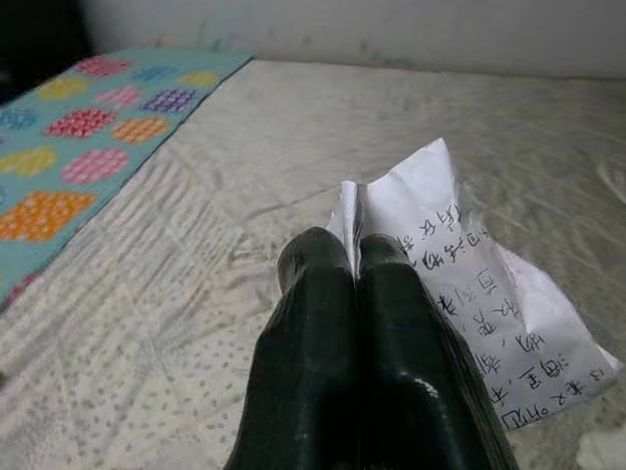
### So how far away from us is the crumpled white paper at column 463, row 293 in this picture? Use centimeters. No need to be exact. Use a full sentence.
The distance between the lens and the crumpled white paper at column 463, row 293 is 10 cm.

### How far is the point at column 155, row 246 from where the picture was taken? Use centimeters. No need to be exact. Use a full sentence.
The image puts the point at column 155, row 246 at a depth of 62 cm.

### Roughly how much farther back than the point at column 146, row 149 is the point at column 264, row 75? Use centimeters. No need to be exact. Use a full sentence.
Depth-wise, the point at column 264, row 75 exceeds the point at column 146, row 149 by 32 cm.

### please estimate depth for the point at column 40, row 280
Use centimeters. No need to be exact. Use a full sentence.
The point at column 40, row 280 is at a depth of 57 cm.

